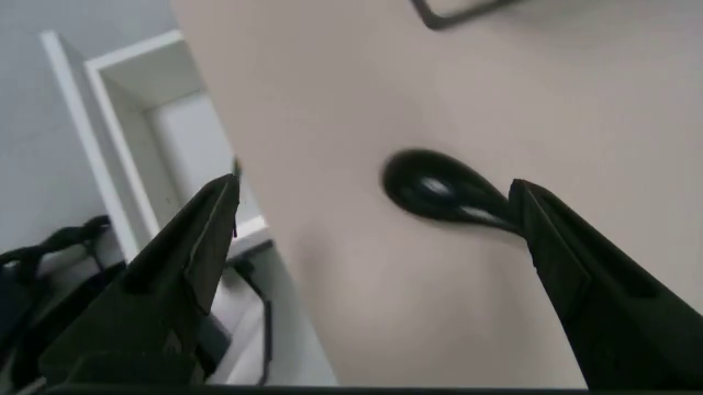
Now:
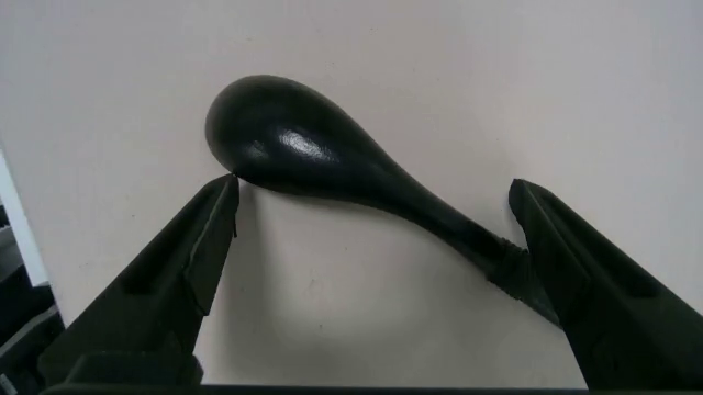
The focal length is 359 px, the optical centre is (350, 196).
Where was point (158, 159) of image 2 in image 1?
[334, 195]
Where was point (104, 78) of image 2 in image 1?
[296, 141]
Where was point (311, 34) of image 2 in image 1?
[425, 108]
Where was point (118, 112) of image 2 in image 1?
[306, 164]
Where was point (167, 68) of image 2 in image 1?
[334, 133]
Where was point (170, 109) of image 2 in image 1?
[339, 161]
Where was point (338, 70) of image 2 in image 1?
[446, 133]
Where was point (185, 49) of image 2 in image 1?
[344, 120]
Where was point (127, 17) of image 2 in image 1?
[306, 99]
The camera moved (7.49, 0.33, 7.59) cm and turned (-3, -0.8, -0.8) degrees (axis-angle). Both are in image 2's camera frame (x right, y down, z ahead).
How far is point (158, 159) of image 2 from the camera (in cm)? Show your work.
Same point in image 1: (334, 195)
Lens distortion: small
Without the rotation = (334, 195) rotated by (3, 0.8, 0.8) degrees = (339, 176)
Parallax in x = 339 - 158 = 181 px
Pixels from centre = 339 - 350 = -11 px
Depth = (focal length * move right - pixels from centre * move ahead) / parallax = (359 * 7.49 - (-11) * 7.59) / 181 = (2688.91 - (-83.49)) / 181 = 2772.4 / 181 = 15.3 cm
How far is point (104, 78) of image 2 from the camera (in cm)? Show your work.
Same point in image 1: (296, 141)
Lens distortion: small
Without the rotation = (296, 141) rotated by (3, 0.8, 0.8) degrees = (302, 121)
Parallax in x = 302 - 104 = 198 px
Pixels from centre = 302 - 350 = -48 px
Depth = (focal length * move right - pixels from centre * move ahead) / parallax = (359 * 7.49 - (-48) * 7.59) / 198 = (2688.91 - (-364.32)) / 198 = 3053.23 / 198 = 15.4 cm
